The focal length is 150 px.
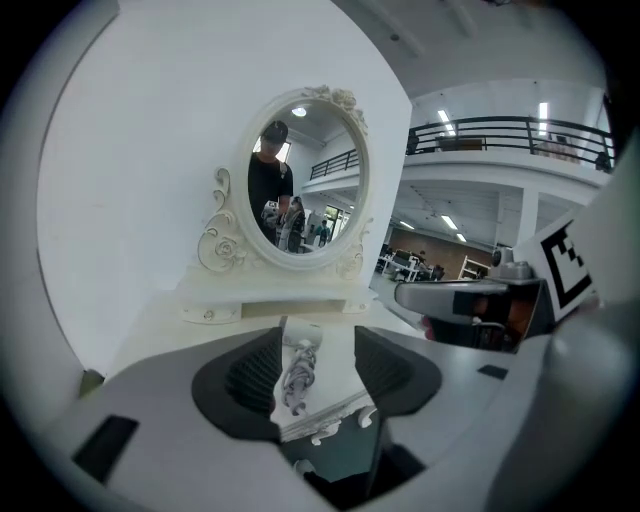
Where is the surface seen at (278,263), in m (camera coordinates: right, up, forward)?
(-0.141, -0.029, 0.497)

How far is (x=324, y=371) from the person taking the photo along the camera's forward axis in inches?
11.95

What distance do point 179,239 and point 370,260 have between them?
2.579 ft

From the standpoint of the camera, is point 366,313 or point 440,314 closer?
point 440,314

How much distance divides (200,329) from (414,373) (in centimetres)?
44.8

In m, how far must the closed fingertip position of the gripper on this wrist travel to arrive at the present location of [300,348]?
0.260

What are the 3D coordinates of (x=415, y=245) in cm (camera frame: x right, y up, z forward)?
(379.5, 38.1, 543.5)

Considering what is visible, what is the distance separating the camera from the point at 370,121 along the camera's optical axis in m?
0.489

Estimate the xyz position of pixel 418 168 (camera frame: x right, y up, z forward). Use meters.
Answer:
(1.813, 1.602, 2.275)

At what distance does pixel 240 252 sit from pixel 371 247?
58.4 cm

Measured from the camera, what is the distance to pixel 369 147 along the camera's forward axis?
20.79 inches

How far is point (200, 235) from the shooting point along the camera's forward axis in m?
0.360

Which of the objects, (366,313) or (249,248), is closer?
(249,248)

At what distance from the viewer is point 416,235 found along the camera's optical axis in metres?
5.361

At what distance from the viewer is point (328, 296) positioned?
1.674 ft

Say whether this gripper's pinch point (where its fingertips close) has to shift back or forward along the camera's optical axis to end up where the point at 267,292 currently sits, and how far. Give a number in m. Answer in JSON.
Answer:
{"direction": "forward", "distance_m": 0.312}

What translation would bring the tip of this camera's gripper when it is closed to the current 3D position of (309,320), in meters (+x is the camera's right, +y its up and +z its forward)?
(-0.045, -0.172, 0.384)

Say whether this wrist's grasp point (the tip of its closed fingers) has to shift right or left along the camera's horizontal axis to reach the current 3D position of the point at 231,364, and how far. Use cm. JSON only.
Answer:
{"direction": "left", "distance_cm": 4.4}

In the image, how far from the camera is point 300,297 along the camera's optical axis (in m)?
0.458

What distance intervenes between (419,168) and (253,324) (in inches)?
129.36

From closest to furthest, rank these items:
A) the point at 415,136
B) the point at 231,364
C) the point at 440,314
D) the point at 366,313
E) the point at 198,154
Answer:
the point at 231,364 → the point at 440,314 → the point at 198,154 → the point at 366,313 → the point at 415,136

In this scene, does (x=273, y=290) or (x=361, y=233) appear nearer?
(x=273, y=290)

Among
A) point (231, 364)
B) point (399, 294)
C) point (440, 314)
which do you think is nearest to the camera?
point (231, 364)

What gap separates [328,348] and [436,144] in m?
3.742

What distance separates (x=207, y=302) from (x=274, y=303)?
256 mm

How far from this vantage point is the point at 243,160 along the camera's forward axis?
0.351m

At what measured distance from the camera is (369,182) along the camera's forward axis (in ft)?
1.913
